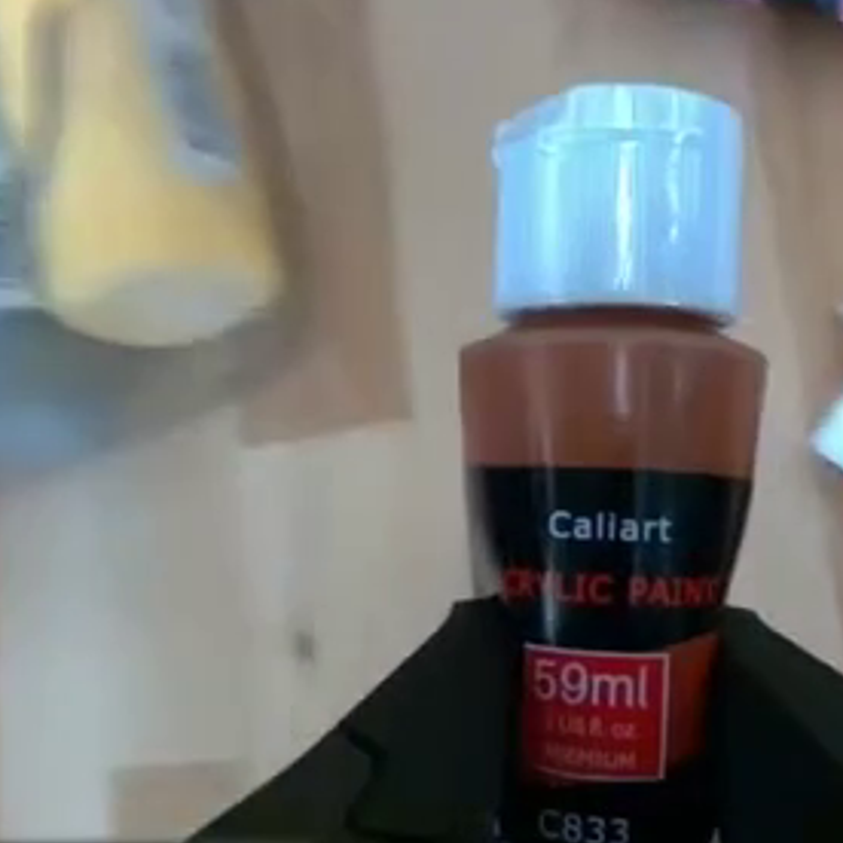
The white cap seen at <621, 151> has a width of 24 millimetres.
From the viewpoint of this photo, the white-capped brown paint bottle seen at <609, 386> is 90 millimetres away.
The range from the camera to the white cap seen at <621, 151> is 92 millimetres.
